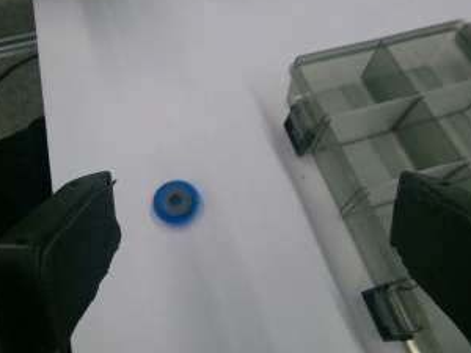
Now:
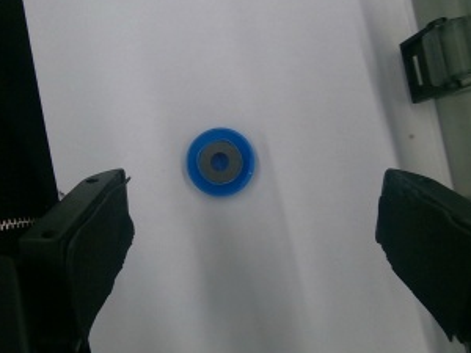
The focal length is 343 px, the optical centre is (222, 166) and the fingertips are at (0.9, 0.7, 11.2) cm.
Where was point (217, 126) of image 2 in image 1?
[174, 181]
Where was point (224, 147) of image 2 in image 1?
[179, 191]
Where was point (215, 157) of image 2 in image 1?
[172, 198]
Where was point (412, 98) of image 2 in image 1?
[297, 154]
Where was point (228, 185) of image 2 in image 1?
[181, 216]
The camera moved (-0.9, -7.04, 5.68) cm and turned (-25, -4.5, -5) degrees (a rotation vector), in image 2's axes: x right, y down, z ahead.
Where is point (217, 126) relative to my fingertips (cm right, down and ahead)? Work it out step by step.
Same point in image 1: (174, 181)
Lens distortion: small
Without the rotation = (174, 181) rotated by (25, 4.5, 5) degrees = (205, 21)
Shift in y = 21 - 126 = -105 px
Pixels from centre = 21 - 166 = -145 px
Depth = (focal length * move down - pixels from centre * move ahead) / shift = (343 * (-7.04) - (-145) * 5.68) / (-105) = (-2414.72 - (-823.6)) / (-105) = -1591.12 / (-105) = 15.2 cm
Right of the camera = (x - centre x) * depth / focal length = (217 - 222) * 15.2 / 343 = -0.2 cm
Down from the camera = (y - centre y) * depth / focal length = (126 - 166) * 15.2 / 343 = -1.8 cm
From the fingertips = (right, down, depth) - fingertips = (-0.2, -1.8, 15.2) - (0.9, 0.7, 11.2) = (-1.1, -2.5, 4.0) cm
Between the fingers? no
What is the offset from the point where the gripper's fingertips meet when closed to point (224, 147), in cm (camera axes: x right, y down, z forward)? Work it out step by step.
Same point in image 1: (179, 191)
Lens distortion: small
Without the rotation = (179, 191) rotated by (25, 4.5, 5) degrees = (209, 33)
Shift in y = 33 - 147 = -114 px
Pixels from centre = 33 - 166 = -133 px
Depth = (focal length * move down - pixels from centre * move ahead) / shift = (343 * (-7.04) - (-133) * 5.68) / (-114) = (-2414.72 - (-755.44)) / (-114) = -1659.28 / (-114) = 14.6 cm
Right of the camera = (x - centre x) * depth / focal length = (224 - 222) * 14.6 / 343 = 0.1 cm
Down from the camera = (y - centre y) * depth / focal length = (147 - 166) * 14.6 / 343 = -0.8 cm
From the fingertips = (right, down, depth) - fingertips = (0.1, -0.8, 14.6) - (0.9, 0.7, 11.2) = (-0.8, -1.5, 3.4) cm
Between the fingers? no
